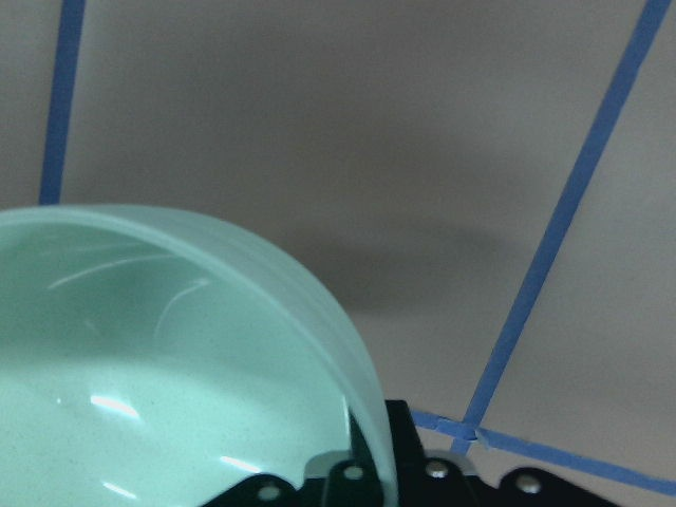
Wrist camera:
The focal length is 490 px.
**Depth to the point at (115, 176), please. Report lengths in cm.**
About 25.8 cm

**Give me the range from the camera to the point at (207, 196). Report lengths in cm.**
About 26.0 cm

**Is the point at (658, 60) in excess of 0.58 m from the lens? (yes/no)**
No

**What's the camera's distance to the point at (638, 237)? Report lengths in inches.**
About 10.1 in

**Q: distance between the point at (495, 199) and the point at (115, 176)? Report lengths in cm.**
About 19.9 cm

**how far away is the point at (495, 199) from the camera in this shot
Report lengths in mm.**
About 253 mm

